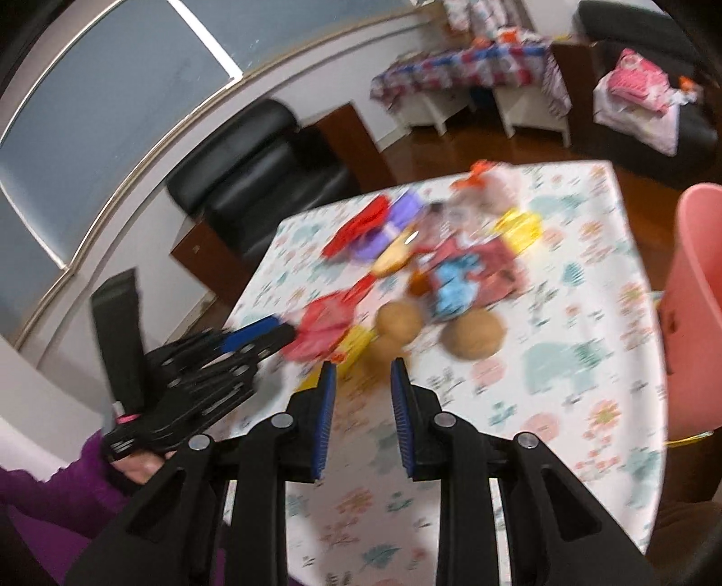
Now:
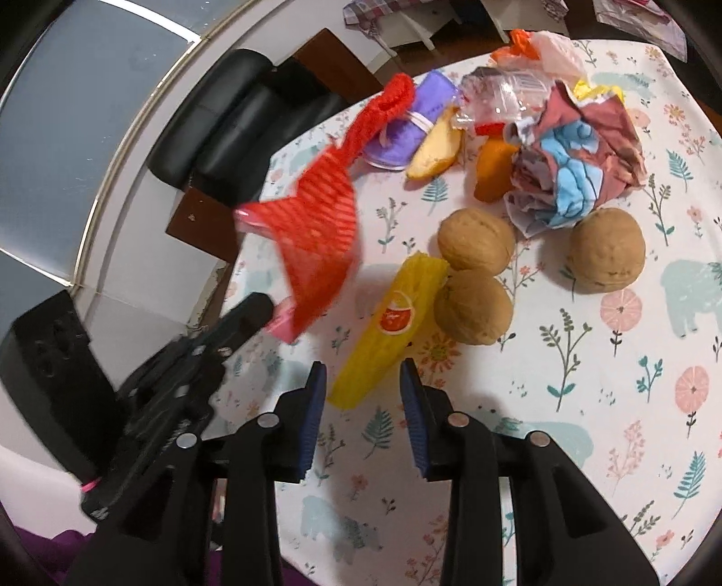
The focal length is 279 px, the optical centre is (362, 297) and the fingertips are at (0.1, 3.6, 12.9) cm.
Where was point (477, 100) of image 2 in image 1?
[423, 227]
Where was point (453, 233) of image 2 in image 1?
[383, 314]
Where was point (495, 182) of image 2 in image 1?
[420, 285]
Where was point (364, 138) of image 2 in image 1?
[347, 240]
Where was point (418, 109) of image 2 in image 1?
[392, 219]
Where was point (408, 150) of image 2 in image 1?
[376, 252]
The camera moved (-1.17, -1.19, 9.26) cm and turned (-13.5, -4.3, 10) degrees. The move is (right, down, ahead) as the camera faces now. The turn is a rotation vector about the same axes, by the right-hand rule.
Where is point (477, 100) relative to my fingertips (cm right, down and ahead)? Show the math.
In image 1: (423, 227)
Lens distortion: too large to triangulate
Estimated depth ≈ 11.2 cm
Right of the camera ≈ 6.2 cm
Down from the camera ≈ -10.6 cm
From the fingertips = (right, down, depth) - fingertips = (6.2, -10.6, 11.2) - (0.1, 3.6, 12.9) = (6.1, -14.2, -1.7) cm
Between the fingers? no
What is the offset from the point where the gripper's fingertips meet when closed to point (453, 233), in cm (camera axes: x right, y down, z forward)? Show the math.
In image 1: (383, 314)
Lens distortion: too large to triangulate
Estimated depth ≈ 12.2 cm
Right of the camera ≈ 4.2 cm
Down from the camera ≈ -2.9 cm
From the fingertips = (right, down, depth) - fingertips = (4.2, -2.9, 12.2) - (0.1, 3.6, 12.9) = (4.1, -6.5, -0.7) cm
Between the fingers? no
